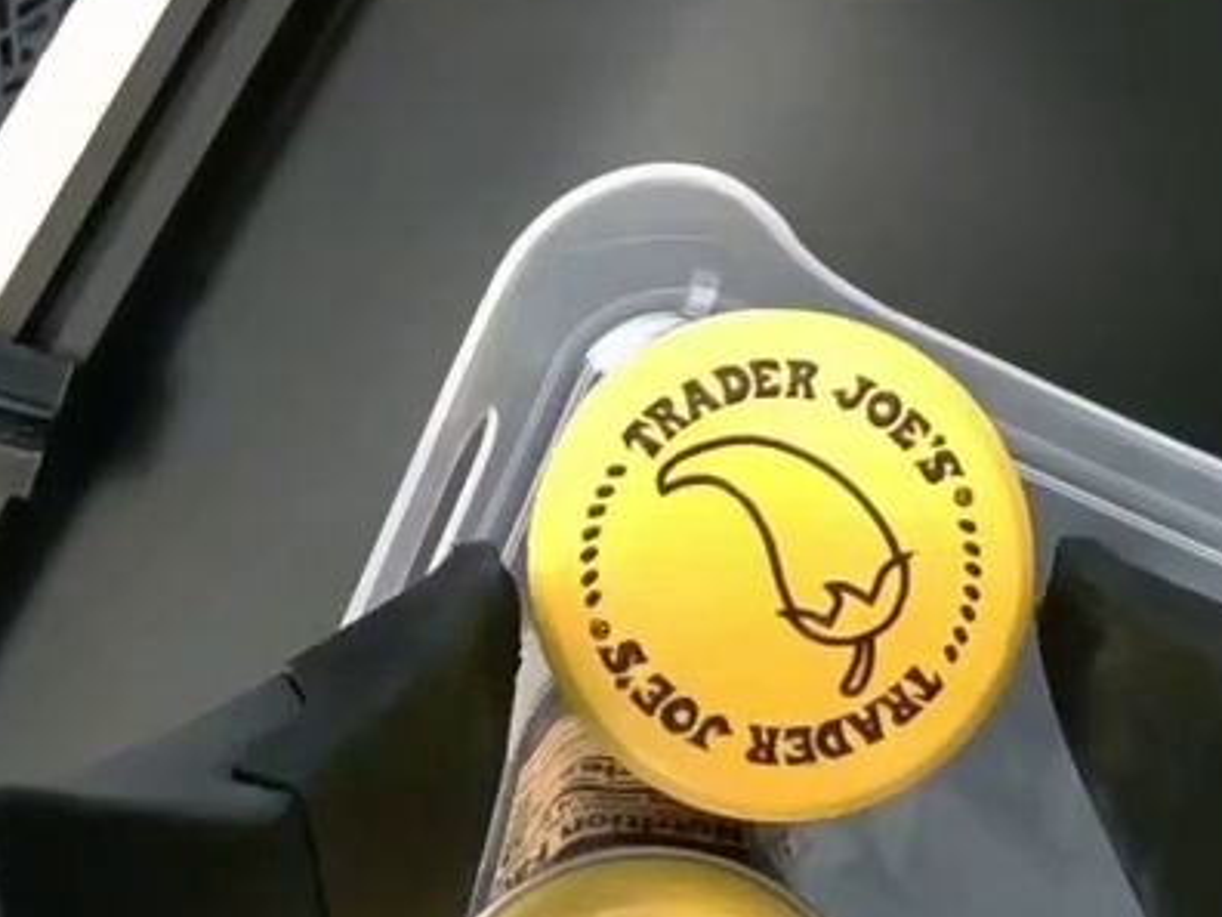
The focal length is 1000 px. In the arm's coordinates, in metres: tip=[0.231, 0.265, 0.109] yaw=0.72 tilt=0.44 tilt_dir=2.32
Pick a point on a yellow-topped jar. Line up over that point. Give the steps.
Yellow-topped jar: pixel (776, 606)
Spot straight below the gripper: (778, 594)
Gap right in the picture ≈ -0.002 m
Gap up in the picture ≈ 0.001 m
Picture right, in the arm's axes = (cos(yaw), sin(yaw)) = (cos(0.72), sin(0.72)) = (0.752, 0.659)
Picture up, in the arm's axes = (-sin(yaw), cos(yaw)) = (-0.659, 0.752)
Move = gap right * picture right + gap up * picture up = -0.002 * (0.752, 0.659) + 0.001 * (-0.659, 0.752) = (-0.002, -0.001) m
Goal = tip + move = (0.231, 0.265) + (-0.002, -0.001) = (0.229, 0.264) m
Distance to move = sqrt((-0.002)^2 + (-0.001)^2) = 0.002 m
Lined up already (within 0.02 m)? 0.002 < 0.02, so yes
